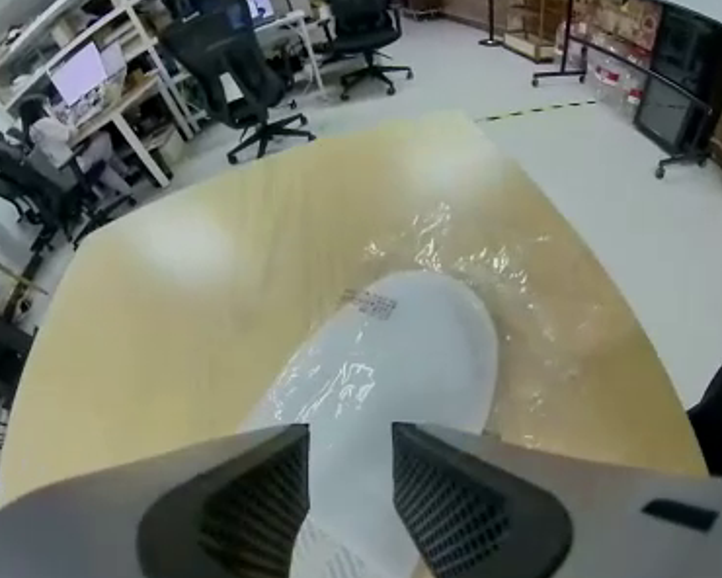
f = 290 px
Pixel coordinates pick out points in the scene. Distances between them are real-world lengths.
<question>How far do you reckon point (328, 549) is from point (562, 123)? Round it. Reply in plain English.</question>
<answer>The actual distance between point (328, 549) and point (562, 123) is close to 2.38 m.</answer>
<question>Would point (422, 506) be farther from the viewpoint than point (490, 34)? (Y/N)</question>
<answer>N</answer>
<question>Tell me the distance from the camera to point (328, 549). Round it. Reply in plain English.</question>
<answer>Measured from the camera, point (328, 549) is 0.12 m away.</answer>
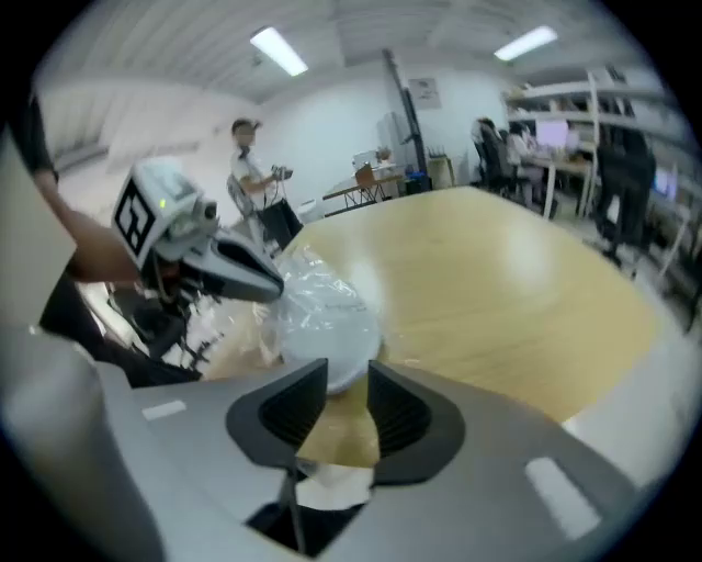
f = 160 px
<question>How far do you reckon point (305, 246) is from point (268, 269)? Round it. Reply in plain English.</question>
<answer>The actual distance between point (305, 246) and point (268, 269) is close to 0.25 m.</answer>
<question>Would point (307, 215) be farther from the viewpoint than point (239, 260)? (Y/N)</question>
<answer>Y</answer>
<question>Tell me the distance from the camera to point (268, 269). Round it. Reply in plain English.</question>
<answer>Measured from the camera, point (268, 269) is 0.18 m away.</answer>
